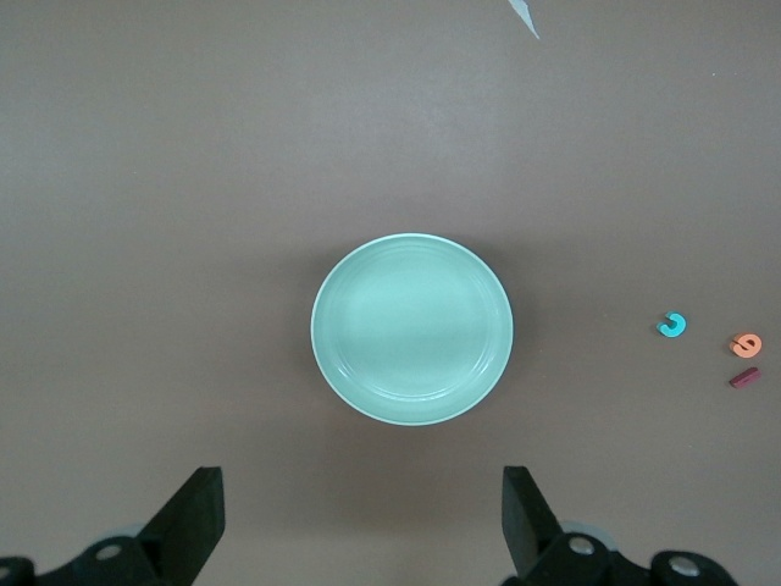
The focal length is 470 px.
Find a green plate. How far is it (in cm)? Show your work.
Pixel: (413, 316)
Edges: (311, 329), (511, 329)
Size in the image = 511 - 311 = 200 px
Actual size ≈ 19.5 cm
Distance = focal length * actual size / size in the image = 470 * 19.5 / 200 = 45.8 cm
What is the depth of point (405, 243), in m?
0.454
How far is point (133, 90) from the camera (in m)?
0.442
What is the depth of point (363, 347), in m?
0.488
